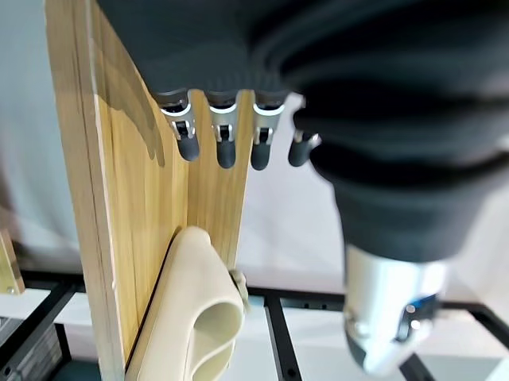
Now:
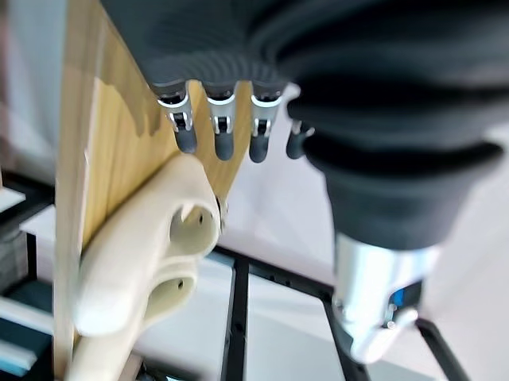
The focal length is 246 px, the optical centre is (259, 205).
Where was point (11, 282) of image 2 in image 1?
[49, 369]
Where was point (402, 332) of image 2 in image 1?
[454, 323]
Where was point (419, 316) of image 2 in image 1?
[465, 302]
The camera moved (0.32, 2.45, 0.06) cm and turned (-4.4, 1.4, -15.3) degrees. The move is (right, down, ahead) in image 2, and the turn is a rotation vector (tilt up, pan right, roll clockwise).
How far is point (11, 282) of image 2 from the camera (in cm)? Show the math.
Match in image 1: (49, 369)
Lens distortion: small
With the camera's turn undone = (49, 369) rotated by (4.4, -1.4, 15.3) degrees = (14, 287)
Parallax in y = 287 - 282 = 5 px, too small to triangulate
Depth by eye: about 110.8 cm
